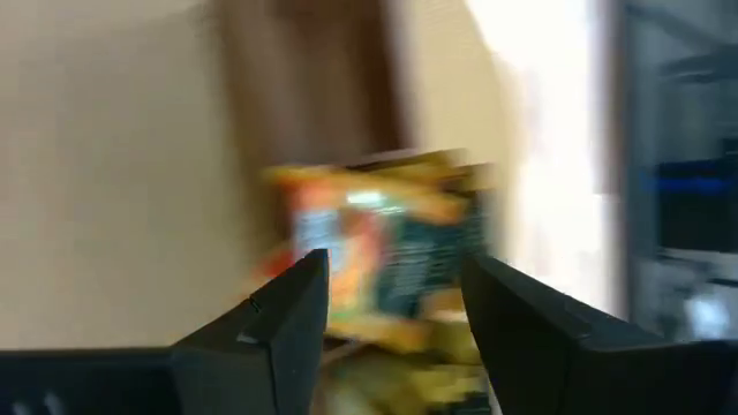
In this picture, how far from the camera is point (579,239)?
35.6 cm from the camera.

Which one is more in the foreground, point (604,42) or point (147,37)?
Point (147,37) is closest.

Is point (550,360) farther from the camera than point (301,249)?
no

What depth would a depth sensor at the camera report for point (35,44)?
Roughly 13.8 cm.

